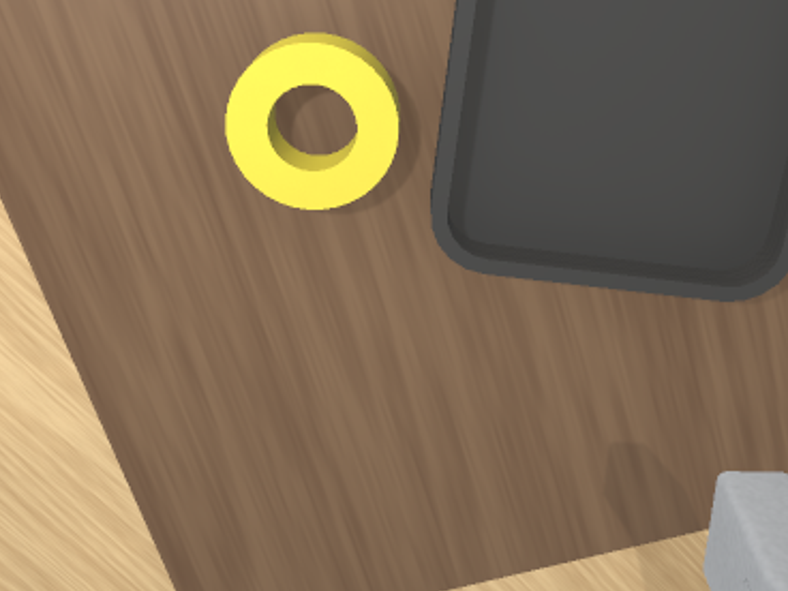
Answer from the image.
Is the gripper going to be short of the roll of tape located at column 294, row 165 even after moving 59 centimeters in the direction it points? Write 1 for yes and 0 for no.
0
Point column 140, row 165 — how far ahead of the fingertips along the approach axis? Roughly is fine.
26 centimeters
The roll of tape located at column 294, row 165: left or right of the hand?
left
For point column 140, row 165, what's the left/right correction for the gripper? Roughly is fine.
left: 9 centimeters
